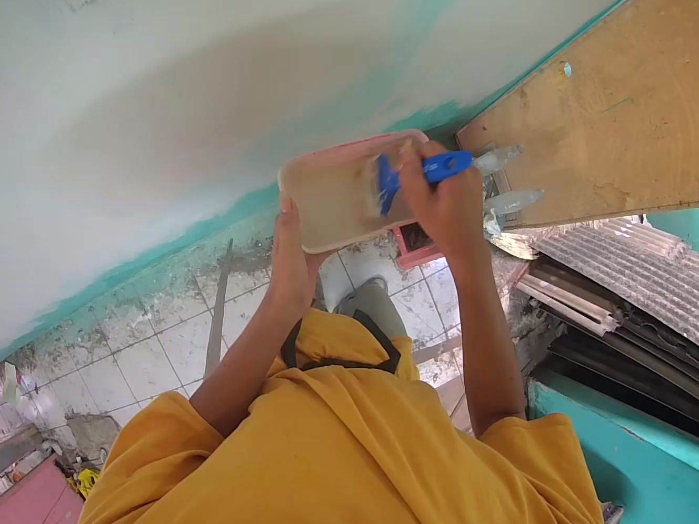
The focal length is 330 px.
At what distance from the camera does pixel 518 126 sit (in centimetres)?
96.9

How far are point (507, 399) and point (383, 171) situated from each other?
0.318 metres

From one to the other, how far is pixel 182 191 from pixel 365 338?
1.593ft

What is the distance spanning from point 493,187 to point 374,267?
0.613 meters

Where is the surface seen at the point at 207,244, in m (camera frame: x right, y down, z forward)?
(-0.593, -0.073, 1.261)

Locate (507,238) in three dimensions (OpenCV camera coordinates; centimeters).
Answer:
(78.3, -11.1, 146.5)

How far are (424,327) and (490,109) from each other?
0.959 m

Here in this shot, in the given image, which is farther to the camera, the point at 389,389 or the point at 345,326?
the point at 345,326

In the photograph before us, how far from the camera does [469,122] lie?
1.273m

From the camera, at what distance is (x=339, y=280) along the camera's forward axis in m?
1.352

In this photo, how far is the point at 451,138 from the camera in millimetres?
1456

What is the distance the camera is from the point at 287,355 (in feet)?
1.400

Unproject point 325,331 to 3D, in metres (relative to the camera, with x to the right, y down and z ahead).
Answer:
(-0.037, 0.109, 0.500)

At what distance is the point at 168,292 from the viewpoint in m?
1.252

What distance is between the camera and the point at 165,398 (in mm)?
313

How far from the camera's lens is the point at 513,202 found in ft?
2.660

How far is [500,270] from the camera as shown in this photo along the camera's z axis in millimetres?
1472

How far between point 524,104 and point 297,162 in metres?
0.954

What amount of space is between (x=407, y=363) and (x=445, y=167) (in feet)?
1.110
